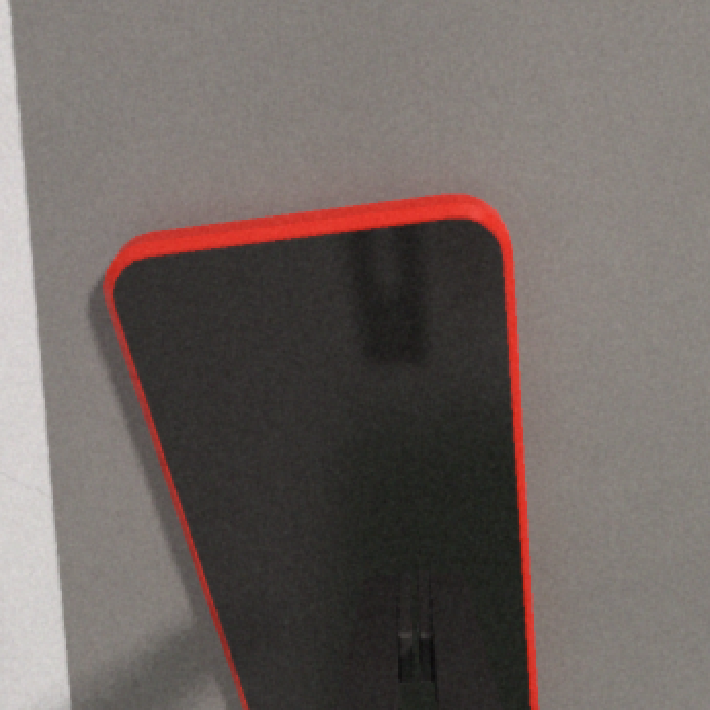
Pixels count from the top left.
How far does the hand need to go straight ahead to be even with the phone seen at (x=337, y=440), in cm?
I'd say 3.4 cm.
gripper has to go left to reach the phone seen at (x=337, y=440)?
Yes
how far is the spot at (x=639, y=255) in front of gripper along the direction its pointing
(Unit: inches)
1.4 in in the pointing direction.
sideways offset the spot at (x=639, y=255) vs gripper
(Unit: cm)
It comes to 4.2 cm right.
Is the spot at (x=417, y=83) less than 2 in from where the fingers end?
No
